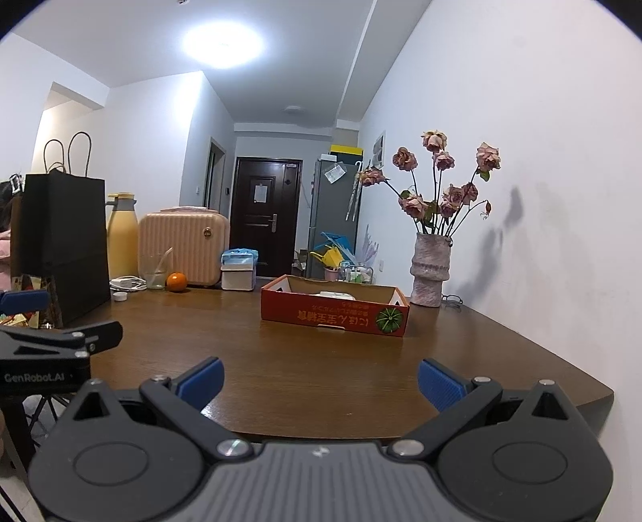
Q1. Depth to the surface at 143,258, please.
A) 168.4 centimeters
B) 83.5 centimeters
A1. B

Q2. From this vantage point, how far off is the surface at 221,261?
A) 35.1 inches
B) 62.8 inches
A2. A

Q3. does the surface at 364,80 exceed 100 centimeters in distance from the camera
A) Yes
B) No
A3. A

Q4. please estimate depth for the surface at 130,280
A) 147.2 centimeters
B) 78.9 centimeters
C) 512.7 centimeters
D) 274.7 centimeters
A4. B

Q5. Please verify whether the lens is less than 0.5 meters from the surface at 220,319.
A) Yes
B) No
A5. B

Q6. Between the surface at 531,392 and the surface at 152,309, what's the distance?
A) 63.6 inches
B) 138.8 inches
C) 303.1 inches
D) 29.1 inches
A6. D

